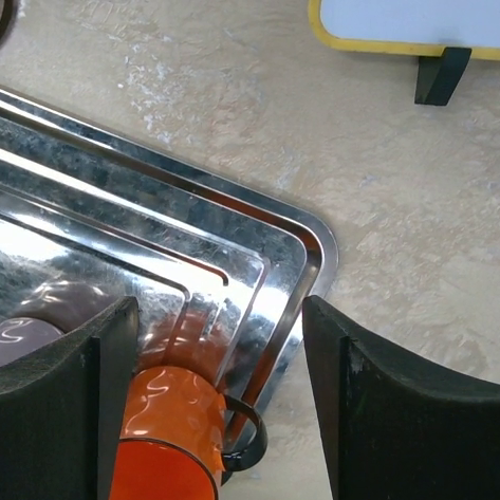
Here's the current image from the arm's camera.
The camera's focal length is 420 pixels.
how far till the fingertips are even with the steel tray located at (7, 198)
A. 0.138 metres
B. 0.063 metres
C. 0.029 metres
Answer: A. 0.138 metres
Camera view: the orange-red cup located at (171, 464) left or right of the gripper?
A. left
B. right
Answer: A. left
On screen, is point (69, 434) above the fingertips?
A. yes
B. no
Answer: B. no
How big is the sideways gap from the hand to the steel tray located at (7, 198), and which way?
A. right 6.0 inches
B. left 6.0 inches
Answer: B. left 6.0 inches
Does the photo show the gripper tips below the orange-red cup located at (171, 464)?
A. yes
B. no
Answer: B. no
